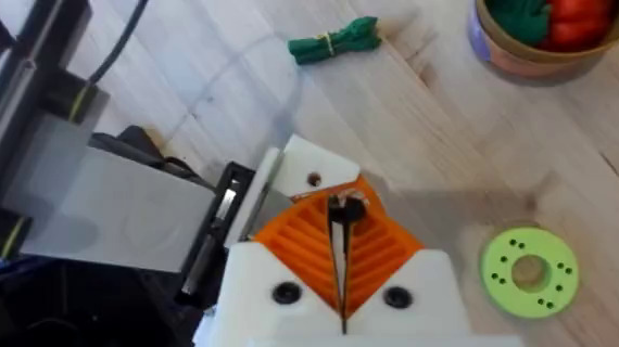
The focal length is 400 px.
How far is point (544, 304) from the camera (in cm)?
38.6
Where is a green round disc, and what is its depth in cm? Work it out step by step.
Pixel: (538, 299)
Edges: (529, 228), (529, 317)
Size in the image = 317 − 228 = 89 px
Physical size ≈ 8.7 cm
Distance = focal length × physical size ÷ size in the image = 400 × 8.7 ÷ 89 = 39.1 cm
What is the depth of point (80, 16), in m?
0.158
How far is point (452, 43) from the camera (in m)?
0.421
